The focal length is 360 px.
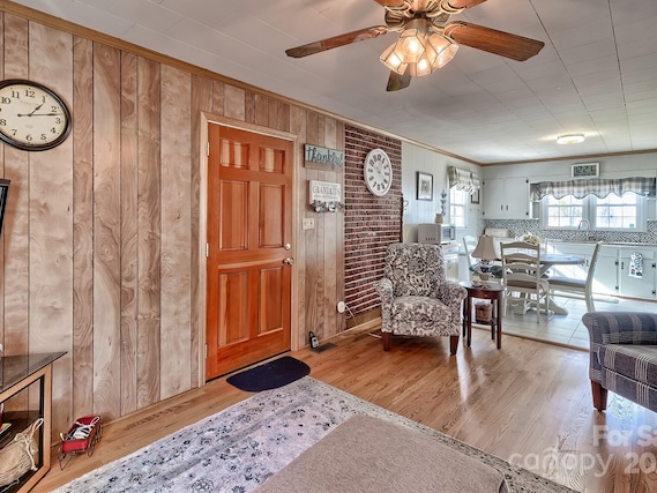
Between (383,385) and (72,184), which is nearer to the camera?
(72,184)

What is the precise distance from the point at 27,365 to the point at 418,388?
7.78ft

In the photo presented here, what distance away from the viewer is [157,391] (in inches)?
100

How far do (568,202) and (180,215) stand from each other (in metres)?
6.62

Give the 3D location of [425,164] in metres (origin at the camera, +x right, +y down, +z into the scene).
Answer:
(1.45, -1.23, 5.36)

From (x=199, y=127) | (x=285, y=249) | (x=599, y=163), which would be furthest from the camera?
(x=599, y=163)

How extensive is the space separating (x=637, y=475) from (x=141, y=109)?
347cm

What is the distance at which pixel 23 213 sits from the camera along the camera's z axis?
6.52 ft

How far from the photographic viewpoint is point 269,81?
2900mm

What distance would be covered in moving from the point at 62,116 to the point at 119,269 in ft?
3.04

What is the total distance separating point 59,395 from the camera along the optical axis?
2127 mm

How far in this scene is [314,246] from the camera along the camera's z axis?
3647 millimetres

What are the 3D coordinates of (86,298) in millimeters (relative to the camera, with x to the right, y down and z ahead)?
(-1438, 309, 2219)

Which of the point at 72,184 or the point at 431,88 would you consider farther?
the point at 431,88

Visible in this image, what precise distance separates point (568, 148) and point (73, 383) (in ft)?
21.3

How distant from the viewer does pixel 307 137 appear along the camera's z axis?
11.6 ft

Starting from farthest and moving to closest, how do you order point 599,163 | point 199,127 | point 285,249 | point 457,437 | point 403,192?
point 599,163, point 403,192, point 285,249, point 199,127, point 457,437

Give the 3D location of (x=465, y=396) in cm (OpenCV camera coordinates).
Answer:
(99, 108, 256)

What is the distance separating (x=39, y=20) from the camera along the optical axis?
78.2 inches

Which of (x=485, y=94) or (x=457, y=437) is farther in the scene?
(x=485, y=94)

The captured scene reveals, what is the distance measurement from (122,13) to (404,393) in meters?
2.92

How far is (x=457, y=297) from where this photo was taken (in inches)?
131

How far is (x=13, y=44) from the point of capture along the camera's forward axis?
6.35 ft
